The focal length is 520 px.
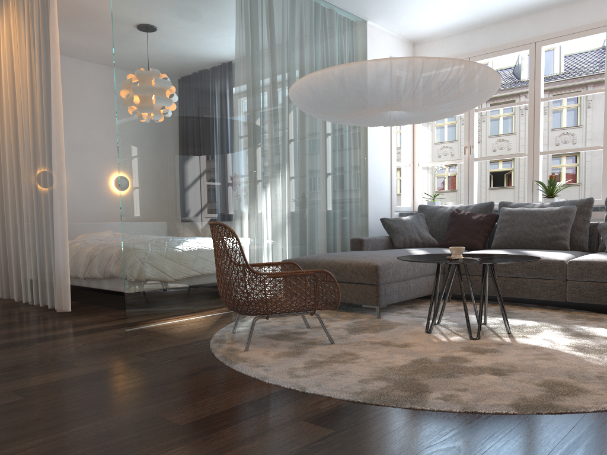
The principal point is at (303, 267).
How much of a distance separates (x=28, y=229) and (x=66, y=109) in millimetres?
2638

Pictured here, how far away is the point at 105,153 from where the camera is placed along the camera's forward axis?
683 centimetres

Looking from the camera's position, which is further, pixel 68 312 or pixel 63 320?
pixel 68 312

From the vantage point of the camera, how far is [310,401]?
2060mm

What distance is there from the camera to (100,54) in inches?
250

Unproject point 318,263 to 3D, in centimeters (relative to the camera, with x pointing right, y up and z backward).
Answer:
(11, 2, -408)

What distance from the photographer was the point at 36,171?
4.26 meters

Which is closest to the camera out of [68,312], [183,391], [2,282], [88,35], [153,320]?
[183,391]

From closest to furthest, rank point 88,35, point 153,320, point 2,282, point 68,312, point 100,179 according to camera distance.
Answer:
point 153,320 → point 68,312 → point 2,282 → point 88,35 → point 100,179

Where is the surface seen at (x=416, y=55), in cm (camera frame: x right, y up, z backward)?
(132, 248, -614)

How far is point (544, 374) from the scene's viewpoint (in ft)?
7.69

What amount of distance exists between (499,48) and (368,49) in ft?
4.50

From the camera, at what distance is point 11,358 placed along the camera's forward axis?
2832 millimetres

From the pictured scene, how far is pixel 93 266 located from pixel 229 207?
4.50 ft

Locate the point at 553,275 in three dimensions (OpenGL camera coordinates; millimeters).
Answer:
(1845, -65, -3862)

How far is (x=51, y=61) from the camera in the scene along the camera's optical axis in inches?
155

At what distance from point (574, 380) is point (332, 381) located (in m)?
1.04

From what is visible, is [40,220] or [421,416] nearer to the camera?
[421,416]

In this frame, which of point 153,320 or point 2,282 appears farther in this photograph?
point 2,282

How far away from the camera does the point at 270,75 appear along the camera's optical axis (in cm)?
444

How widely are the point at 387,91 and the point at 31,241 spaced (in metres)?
3.16

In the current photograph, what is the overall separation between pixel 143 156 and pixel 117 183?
11.8 feet

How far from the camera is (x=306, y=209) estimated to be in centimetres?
485
